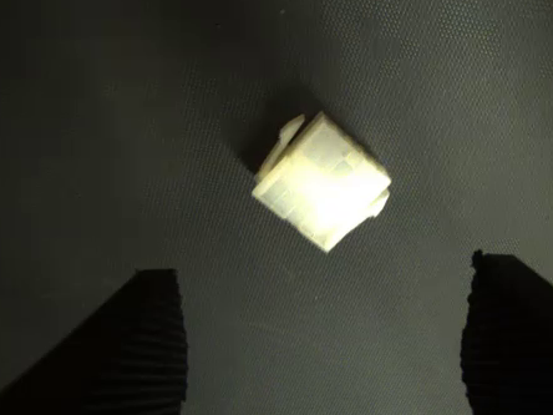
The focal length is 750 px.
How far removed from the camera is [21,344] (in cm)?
22.0

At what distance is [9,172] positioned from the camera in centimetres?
19.5

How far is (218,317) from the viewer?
0.216m

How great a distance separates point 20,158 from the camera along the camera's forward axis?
193mm

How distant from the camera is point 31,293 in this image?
0.694 feet

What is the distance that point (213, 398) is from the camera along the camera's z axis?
0.753 feet

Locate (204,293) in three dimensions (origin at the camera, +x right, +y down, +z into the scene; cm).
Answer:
(-2.0, 2.4, 21.3)

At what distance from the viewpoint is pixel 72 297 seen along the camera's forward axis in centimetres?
21.3

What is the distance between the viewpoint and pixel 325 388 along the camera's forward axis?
0.228 m

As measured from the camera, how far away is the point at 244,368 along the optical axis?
224 mm
